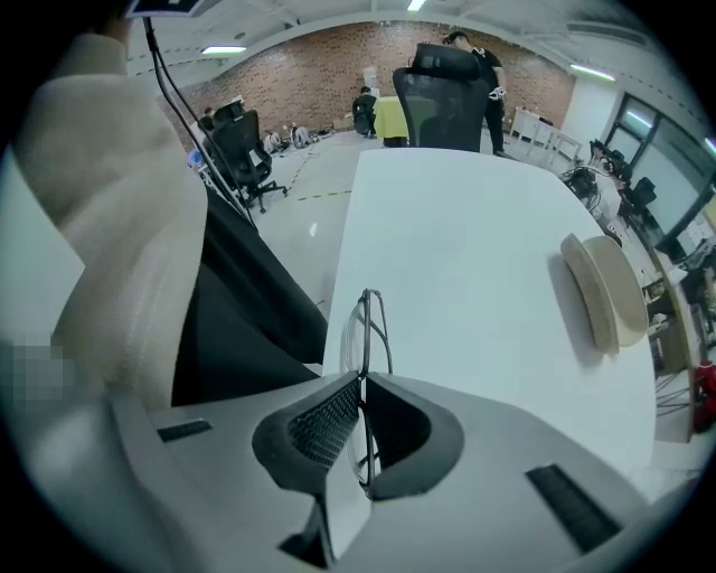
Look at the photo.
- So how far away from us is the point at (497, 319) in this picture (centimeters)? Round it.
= 15
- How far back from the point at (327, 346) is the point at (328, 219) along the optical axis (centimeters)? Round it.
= 130
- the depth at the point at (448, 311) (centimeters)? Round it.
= 16
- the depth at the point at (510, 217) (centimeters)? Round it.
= 21
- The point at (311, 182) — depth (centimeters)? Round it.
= 186
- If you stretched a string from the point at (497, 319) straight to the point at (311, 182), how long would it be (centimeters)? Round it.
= 232
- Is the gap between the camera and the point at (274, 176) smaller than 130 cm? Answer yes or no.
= No
